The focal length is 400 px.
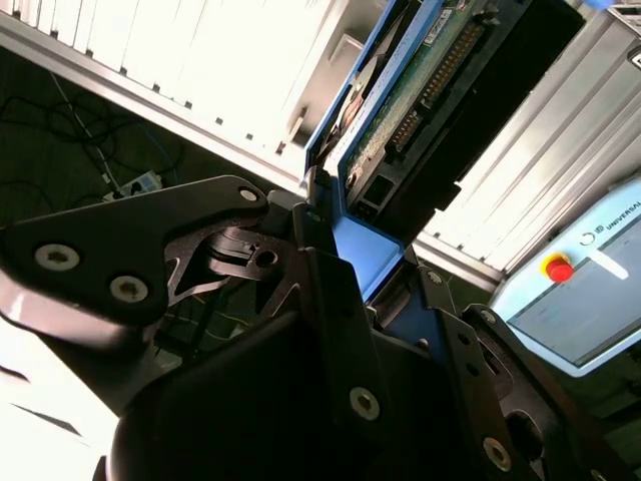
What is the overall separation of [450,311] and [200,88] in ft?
1.427

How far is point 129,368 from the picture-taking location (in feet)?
0.220

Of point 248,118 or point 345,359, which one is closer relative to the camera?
point 345,359

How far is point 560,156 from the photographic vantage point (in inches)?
18.96

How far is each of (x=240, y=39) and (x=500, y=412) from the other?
45.0 cm

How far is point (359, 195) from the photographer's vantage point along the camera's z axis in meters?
0.133

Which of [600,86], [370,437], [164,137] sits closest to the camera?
[370,437]

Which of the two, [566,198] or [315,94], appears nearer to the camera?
[315,94]

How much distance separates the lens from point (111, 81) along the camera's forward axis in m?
0.458

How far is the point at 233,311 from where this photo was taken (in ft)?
5.482

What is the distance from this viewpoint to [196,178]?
4.681 ft

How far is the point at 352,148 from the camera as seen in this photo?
16.2 centimetres

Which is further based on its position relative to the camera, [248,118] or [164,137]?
[164,137]

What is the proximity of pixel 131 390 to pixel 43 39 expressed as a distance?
1.729 ft

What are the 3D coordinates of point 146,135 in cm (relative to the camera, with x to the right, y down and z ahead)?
(-59.3, -35.3, 135.4)

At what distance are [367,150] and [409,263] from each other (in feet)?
0.144

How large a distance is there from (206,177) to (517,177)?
1142 mm

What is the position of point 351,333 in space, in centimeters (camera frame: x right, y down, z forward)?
(0.6, 1.9, 8.0)

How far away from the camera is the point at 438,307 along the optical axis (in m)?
0.112

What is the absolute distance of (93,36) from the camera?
437 mm

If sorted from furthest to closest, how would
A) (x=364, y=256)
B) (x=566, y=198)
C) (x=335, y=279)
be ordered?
1. (x=566, y=198)
2. (x=364, y=256)
3. (x=335, y=279)

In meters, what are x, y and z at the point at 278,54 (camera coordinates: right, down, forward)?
(-0.045, -0.204, 0.438)
